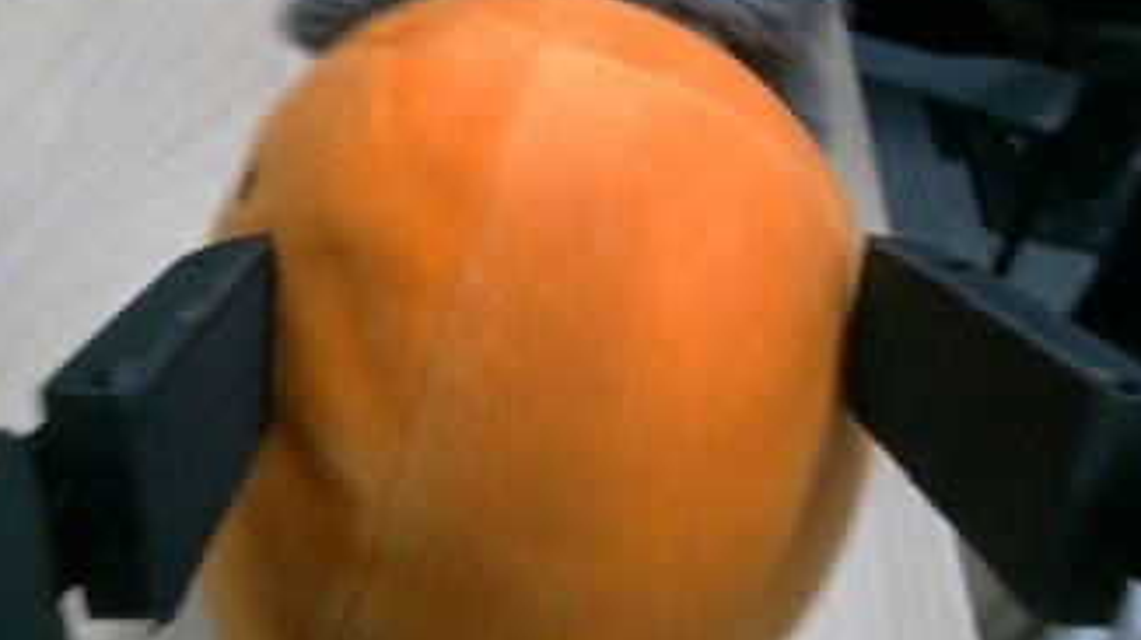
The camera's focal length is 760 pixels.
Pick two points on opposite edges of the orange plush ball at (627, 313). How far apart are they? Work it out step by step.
Actual size ≈ 7.0 cm
Edges: (278, 313), (845, 313)
Size in pixels = 845 - 278 = 567 px
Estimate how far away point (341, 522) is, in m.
0.080
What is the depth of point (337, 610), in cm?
8.1
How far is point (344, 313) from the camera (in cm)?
8.3
